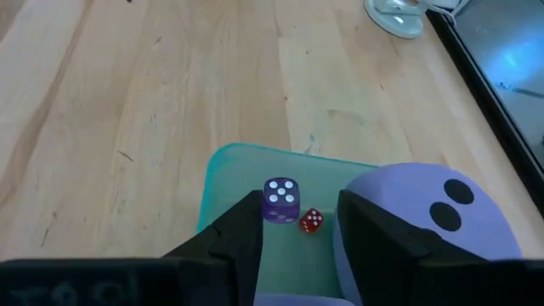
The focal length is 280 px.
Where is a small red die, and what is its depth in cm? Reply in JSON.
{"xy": [310, 220], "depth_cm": 19.7}
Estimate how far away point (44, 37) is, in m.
0.217
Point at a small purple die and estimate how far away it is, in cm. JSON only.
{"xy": [280, 200], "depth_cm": 10.0}
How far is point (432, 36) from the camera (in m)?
0.424
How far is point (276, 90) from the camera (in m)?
0.268
